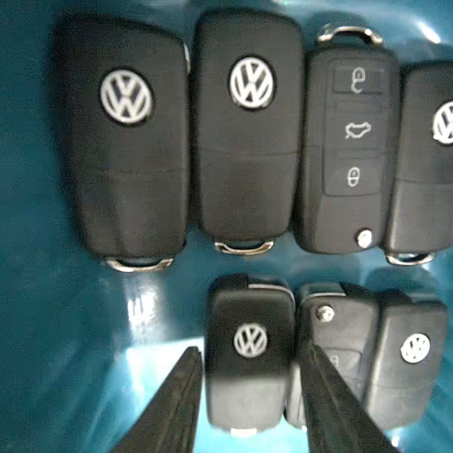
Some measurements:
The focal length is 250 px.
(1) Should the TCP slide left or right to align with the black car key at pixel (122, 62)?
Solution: left
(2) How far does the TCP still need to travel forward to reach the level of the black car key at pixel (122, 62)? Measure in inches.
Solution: 0.6 in
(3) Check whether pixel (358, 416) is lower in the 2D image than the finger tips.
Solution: yes
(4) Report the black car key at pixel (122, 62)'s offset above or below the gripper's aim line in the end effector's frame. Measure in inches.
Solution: up by 3.6 in
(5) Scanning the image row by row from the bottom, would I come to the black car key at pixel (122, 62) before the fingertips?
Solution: no
